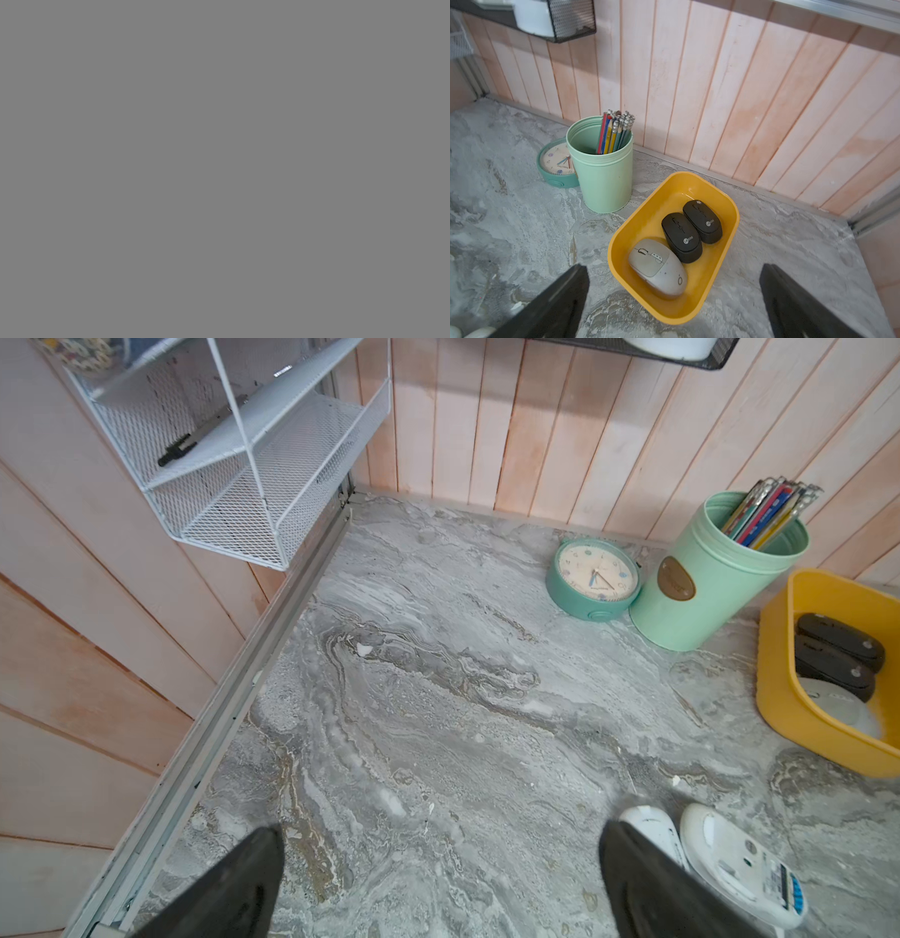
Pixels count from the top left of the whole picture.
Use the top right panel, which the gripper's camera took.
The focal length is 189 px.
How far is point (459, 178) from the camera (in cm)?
38.7
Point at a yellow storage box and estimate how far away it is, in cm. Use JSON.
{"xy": [673, 187], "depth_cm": 43.5}
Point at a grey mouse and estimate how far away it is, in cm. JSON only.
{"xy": [656, 267], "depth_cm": 30.6}
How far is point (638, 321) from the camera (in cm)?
29.1
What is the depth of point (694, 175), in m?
0.420
